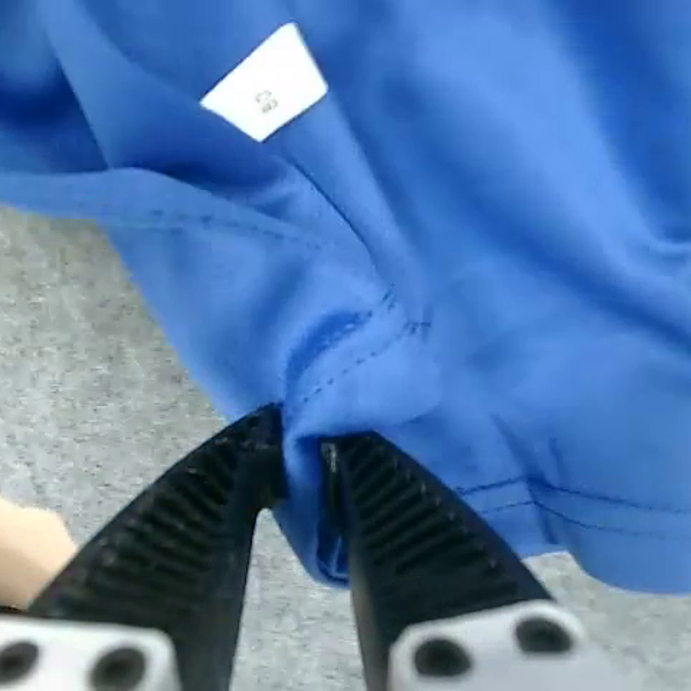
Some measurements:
the small white sewn-in tag near <265, 85> maximum length: 2.1cm
range to the small white sewn-in tag near <265, 85>: 12.8cm
the crumpled royal-blue cotton shirt near <508, 259> camera range: 14.1cm
